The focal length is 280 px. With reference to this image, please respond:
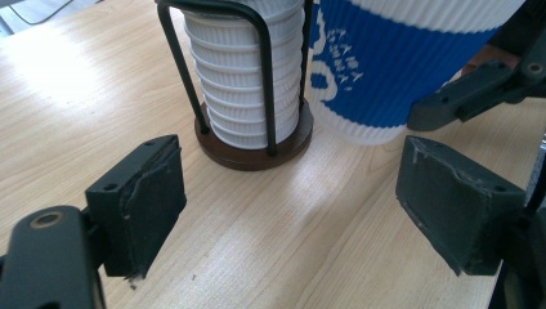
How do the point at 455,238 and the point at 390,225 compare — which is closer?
the point at 455,238

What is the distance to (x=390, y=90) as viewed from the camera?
111mm

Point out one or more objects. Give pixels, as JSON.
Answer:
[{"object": "black wire holder", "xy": [258, 138]}]

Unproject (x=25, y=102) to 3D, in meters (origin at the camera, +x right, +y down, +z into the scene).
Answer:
(-0.263, -0.056, 0.294)

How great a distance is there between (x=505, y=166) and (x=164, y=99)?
12.63 inches

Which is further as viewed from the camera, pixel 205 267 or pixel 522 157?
pixel 522 157

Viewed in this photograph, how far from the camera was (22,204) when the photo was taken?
21.7 cm

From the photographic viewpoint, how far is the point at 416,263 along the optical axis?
0.183 m

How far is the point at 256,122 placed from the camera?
207 mm

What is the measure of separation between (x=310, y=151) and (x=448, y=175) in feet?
0.585

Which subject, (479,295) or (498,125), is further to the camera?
(498,125)

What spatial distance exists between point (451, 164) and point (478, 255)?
21 millimetres

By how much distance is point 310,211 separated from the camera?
20.8cm

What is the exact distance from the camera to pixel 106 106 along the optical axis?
0.287 metres

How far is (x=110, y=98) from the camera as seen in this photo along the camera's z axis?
0.966 ft

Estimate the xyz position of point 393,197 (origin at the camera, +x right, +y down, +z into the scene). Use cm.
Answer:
(9.3, 3.3, 21.5)

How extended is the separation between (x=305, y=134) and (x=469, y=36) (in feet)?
0.513

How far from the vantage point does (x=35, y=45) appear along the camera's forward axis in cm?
36.6
